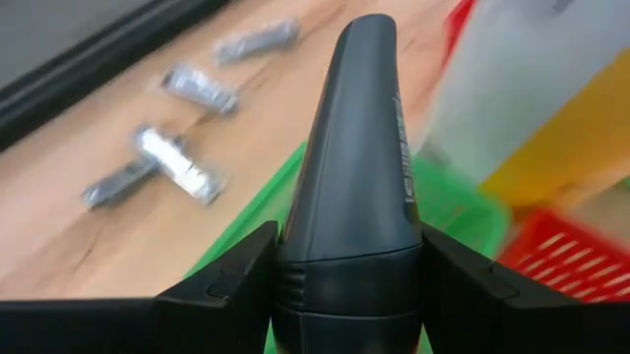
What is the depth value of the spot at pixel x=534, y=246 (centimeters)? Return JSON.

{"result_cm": 17.7}

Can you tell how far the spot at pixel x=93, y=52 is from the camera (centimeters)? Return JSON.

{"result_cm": 27.2}

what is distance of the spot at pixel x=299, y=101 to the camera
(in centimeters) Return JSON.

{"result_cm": 27.0}

